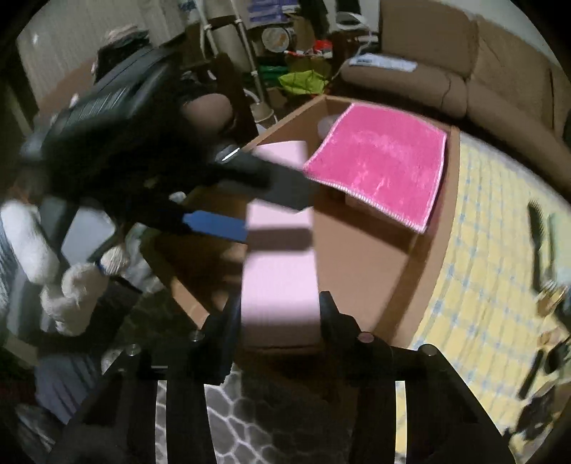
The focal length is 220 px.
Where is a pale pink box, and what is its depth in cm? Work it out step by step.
Location: (280, 275)
Endpoints: (242, 273), (316, 273)
Apparent size = 316 - 242 = 74 px
True size ≈ 3.9 cm
Distance = focal length · true size / apparent size = 220 · 3.9 / 74 = 11.6 cm
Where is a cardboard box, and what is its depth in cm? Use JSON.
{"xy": [439, 228], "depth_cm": 13.6}
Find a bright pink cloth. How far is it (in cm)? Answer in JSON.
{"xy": [382, 167], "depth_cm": 21.0}
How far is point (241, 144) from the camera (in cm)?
85.4
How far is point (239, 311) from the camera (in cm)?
10.0
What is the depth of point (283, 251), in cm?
12.1
